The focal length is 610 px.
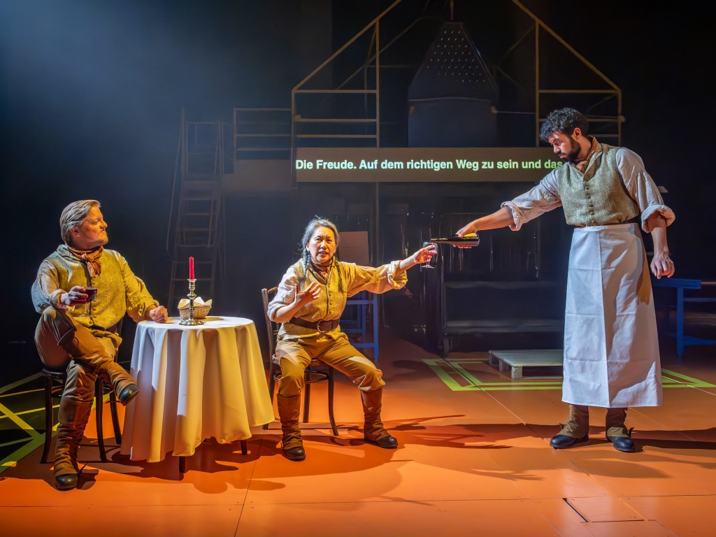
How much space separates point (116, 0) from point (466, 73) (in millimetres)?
4987

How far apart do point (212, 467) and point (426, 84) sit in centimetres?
767

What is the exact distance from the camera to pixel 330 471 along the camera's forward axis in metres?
2.85

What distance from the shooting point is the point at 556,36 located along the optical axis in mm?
7682

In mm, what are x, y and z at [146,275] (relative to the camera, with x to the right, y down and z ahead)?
(-2976, 94, 8569)

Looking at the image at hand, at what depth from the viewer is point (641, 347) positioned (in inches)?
122

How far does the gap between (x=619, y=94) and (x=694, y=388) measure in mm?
4585

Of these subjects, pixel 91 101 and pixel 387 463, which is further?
pixel 91 101

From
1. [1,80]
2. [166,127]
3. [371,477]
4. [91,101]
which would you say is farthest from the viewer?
[166,127]

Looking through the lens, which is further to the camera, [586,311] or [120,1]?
[120,1]

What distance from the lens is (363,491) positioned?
2.58 metres

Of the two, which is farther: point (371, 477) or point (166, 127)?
point (166, 127)

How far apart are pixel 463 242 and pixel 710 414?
2120 mm

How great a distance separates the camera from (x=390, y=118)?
35.0ft

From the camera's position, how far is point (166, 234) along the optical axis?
8.57m

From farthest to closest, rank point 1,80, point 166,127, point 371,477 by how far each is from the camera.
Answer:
point 166,127, point 1,80, point 371,477

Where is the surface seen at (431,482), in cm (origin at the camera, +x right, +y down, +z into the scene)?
(32, 94, 271)

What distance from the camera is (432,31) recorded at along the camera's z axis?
10.3 m

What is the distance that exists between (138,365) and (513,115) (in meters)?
8.36

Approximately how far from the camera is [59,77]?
6645 mm

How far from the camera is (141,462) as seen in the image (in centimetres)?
298

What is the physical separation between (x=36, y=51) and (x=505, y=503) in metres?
6.39

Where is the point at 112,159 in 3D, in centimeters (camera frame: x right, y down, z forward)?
(-306, -137, 760)
